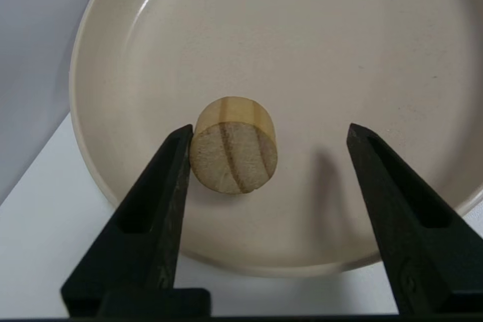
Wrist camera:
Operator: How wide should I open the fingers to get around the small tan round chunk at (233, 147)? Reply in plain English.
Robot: Best guess: 3.2 cm.
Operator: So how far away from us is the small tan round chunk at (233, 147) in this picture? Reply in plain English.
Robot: 12.1 cm, roughly.
